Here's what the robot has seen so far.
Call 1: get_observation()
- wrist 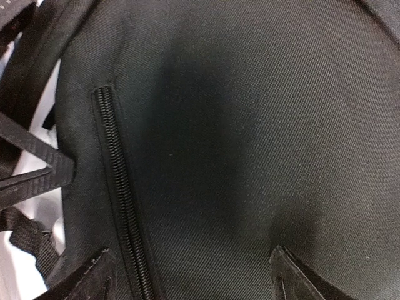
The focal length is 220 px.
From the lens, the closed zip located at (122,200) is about 11.1 cm away.
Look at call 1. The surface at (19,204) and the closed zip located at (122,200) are 11.7 cm apart.
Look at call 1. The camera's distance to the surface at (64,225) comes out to 12.4 cm.
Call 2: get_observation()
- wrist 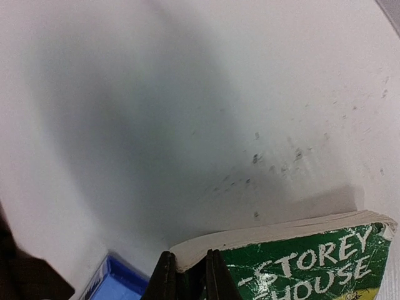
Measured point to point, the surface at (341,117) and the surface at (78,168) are 17.2 cm apart.
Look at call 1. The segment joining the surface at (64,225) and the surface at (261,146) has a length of 13.7 cm.
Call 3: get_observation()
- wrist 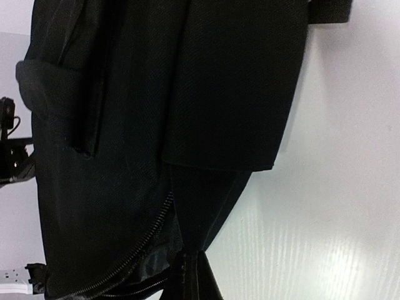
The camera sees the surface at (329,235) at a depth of 11.7 cm.
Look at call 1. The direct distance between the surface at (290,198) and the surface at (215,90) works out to 6.9 cm.
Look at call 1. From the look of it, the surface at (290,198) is 9.9 cm from the camera.
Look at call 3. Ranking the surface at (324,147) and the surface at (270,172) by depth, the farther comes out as the surface at (270,172).
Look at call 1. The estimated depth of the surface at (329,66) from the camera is 10.7 cm.
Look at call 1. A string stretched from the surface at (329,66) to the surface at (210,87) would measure 7.5 cm.
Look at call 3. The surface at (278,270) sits 14.0 cm from the camera.
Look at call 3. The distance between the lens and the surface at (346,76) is 10.8 cm.
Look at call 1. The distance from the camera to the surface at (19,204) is 13.9 cm.
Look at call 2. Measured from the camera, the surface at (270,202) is 11.8 cm away.
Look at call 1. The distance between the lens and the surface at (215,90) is 11.4 cm.
